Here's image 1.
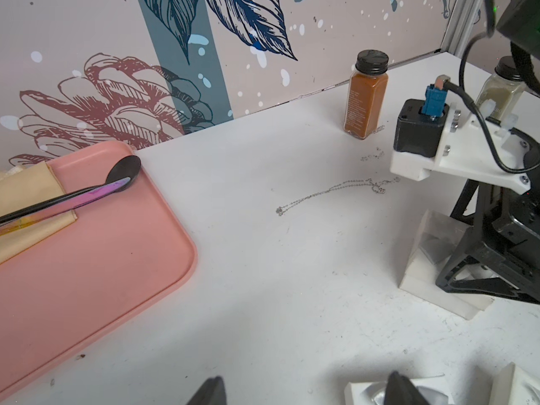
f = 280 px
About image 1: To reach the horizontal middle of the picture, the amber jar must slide left.
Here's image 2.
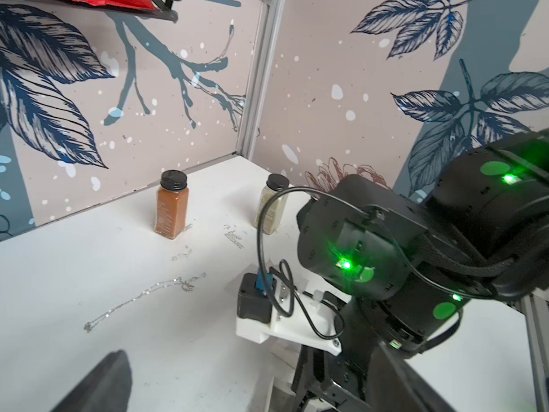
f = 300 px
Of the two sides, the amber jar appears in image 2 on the left.
